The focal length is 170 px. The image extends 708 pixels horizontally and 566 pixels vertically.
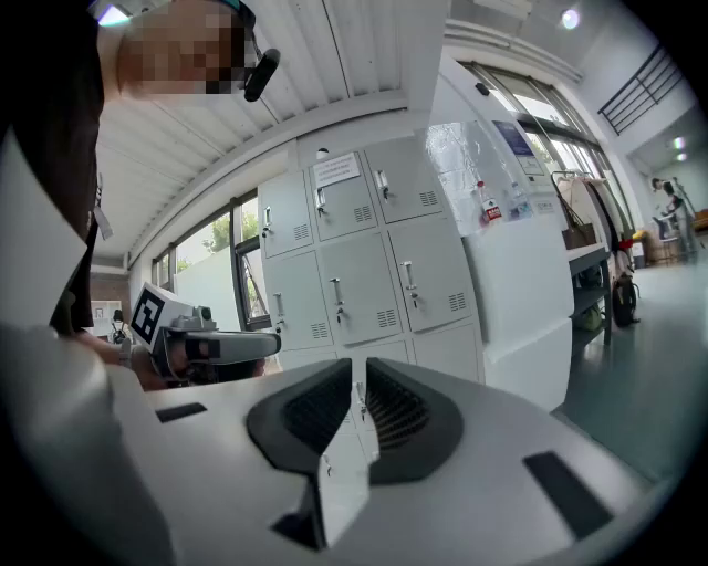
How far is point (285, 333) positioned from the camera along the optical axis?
0.726 meters

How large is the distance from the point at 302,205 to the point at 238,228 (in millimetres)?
1707

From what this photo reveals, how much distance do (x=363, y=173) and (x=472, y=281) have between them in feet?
2.281

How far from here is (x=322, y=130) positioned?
4.595 ft

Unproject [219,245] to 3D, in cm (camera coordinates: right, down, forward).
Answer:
(-192.5, -47.4, 194.3)

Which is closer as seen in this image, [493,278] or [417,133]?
[493,278]

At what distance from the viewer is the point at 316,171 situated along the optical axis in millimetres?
761

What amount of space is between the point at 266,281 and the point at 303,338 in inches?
13.23

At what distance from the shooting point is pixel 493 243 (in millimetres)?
536

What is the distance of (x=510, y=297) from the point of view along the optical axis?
0.513 meters

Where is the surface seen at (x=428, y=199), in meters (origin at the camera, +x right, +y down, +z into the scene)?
(0.312, -0.347, 0.652)

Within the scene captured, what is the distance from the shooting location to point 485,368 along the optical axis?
558mm

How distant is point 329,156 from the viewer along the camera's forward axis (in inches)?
29.81

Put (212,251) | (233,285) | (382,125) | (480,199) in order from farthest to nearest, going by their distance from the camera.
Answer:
(212,251)
(233,285)
(382,125)
(480,199)

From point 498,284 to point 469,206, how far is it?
0.379 metres

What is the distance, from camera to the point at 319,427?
7.0cm

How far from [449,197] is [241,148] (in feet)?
7.268

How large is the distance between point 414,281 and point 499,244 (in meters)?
0.377

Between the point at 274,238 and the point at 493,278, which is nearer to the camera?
the point at 493,278

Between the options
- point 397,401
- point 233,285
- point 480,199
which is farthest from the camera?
point 233,285

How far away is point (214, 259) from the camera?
1.897 m

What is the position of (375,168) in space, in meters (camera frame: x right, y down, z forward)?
(0.090, -0.526, 0.704)

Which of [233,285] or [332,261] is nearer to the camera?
[332,261]
